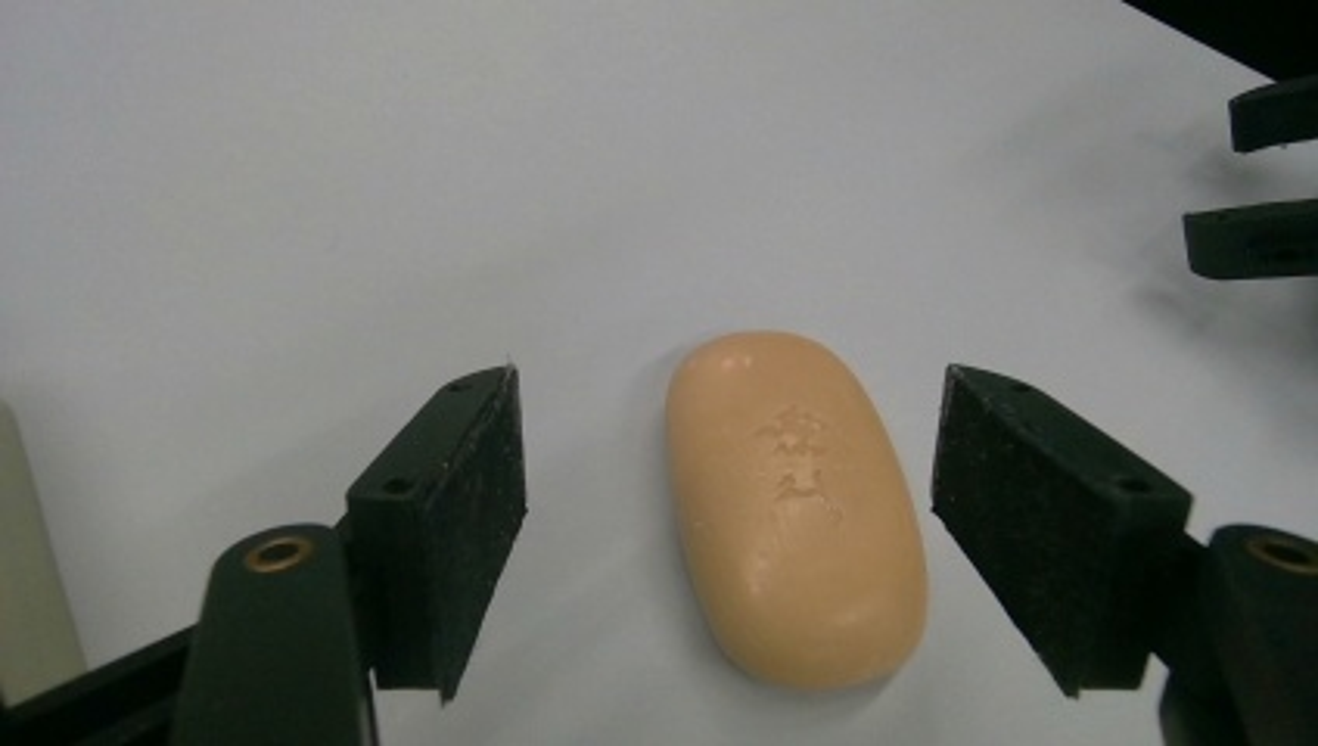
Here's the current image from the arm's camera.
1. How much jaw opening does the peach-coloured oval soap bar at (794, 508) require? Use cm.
5.7cm
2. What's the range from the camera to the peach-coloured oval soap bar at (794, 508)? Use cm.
15.5cm
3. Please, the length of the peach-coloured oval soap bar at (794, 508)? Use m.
0.088m
